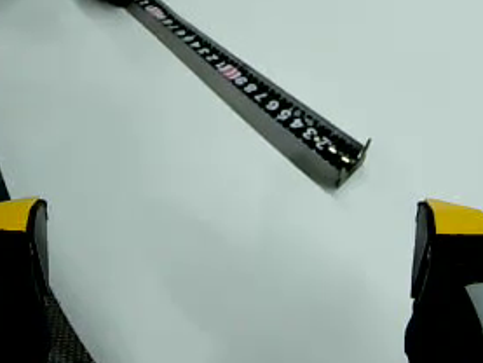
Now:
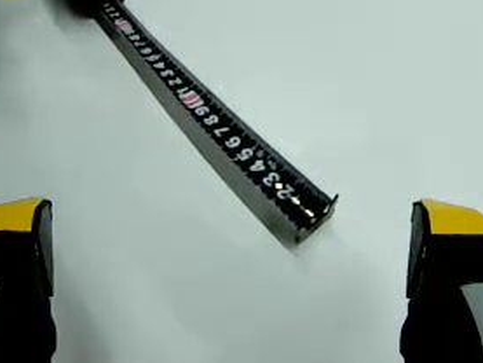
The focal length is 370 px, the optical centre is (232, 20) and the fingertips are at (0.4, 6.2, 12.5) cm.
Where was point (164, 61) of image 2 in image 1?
[199, 41]
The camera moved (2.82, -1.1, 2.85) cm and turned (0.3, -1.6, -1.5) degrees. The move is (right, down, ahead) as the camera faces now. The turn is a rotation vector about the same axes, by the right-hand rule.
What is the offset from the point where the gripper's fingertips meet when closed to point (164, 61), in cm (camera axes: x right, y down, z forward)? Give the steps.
In image 1: (199, 41)
Lens distortion: small
Without the rotation = (199, 41) rotated by (-0.3, 1.6, 1.5) degrees = (209, 42)
Disparity in x = 209 - 164 = 45 px
Pixels from centre = 209 - 232 = -23 px
Depth = (focal length * move right - pixels from centre * move ahead) / disparity = (370 * 2.82 - (-23) * 2.85) / 45 = (1043.4 - (-65.55)) / 45 = 1108.95 / 45 = 24.6 cm
Right of the camera = (x - centre x) * depth / focal length = (164 - 232) * 24.6 / 370 = -4.5 cm
Down from the camera = (y - centre y) * depth / focal length = (61 - 20) * 24.6 / 370 = 2.7 cm
From the fingertips = (right, down, depth) - fingertips = (-4.5, 2.7, 24.6) - (0.4, 6.2, 12.5) = (-4.9, -3.5, 12.1) cm
If I closed now, would that point be between the fingertips? no
